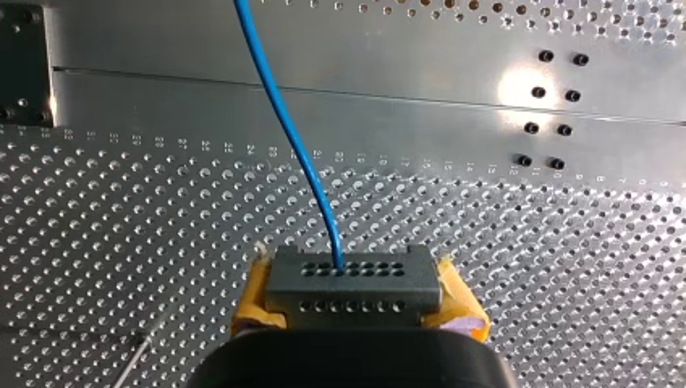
Input: Please report the distance between the lens and the table @ <518, 86>. I need it in centimetres. Return JSON.
Output: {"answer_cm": 42.1}
Input: What distance separates point <118, 332> from the table @ <518, 86>? I need it in centimetres. Return JSON.
Output: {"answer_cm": 44.7}
Input: What distance separates point <470, 50> from the camera? I need it in centimetres. Return JSON.
Output: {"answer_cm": 41.1}
Input: Point <94, 123> is how far from point <470, 50>? I need it in centimetres. Return JSON.
Output: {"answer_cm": 33.0}
Input: From where the camera sits, does point <118, 332> lie nearer than point <193, 63>? Return JSON.
Output: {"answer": false}
Input: If I'm looking through this camera, how far away is point <109, 33>? I need it in centimetres. Return JSON.
Output: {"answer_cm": 40.5}
Input: Looking at this photo, what's the depth of point <94, 123>? I need it in centimetres. Return JSON.
Output: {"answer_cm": 42.8}
Input: How far is it from point <117, 128> over to point <109, 33>? I need it in centimetres. Return JSON.
Output: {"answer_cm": 7.9}
